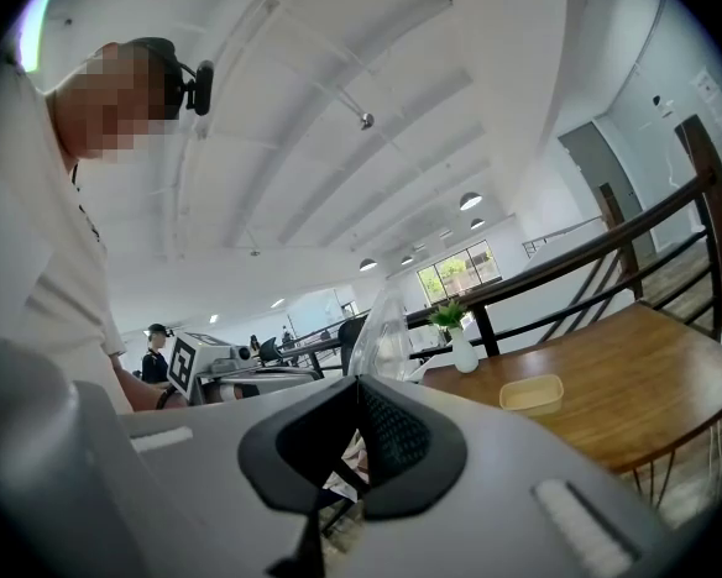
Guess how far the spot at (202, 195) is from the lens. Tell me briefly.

The depth is 2.34 metres.

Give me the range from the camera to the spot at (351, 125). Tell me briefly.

About 2.43 metres.

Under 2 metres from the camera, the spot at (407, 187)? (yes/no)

No

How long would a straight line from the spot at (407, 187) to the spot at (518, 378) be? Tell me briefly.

4.90 metres or so.

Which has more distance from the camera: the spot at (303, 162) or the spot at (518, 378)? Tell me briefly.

Looks like the spot at (303, 162).

